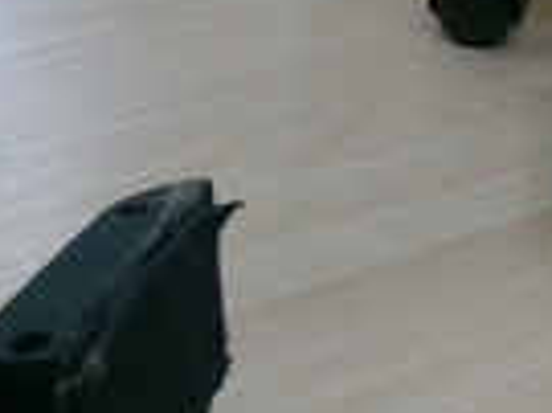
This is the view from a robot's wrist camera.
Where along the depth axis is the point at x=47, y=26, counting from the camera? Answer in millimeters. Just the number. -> 358
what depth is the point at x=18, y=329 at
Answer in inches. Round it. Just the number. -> 3
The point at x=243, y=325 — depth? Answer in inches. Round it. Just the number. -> 9
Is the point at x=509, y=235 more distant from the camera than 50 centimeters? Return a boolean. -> False
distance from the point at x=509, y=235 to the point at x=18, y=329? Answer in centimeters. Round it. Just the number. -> 20
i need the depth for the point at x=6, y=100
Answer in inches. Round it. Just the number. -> 12
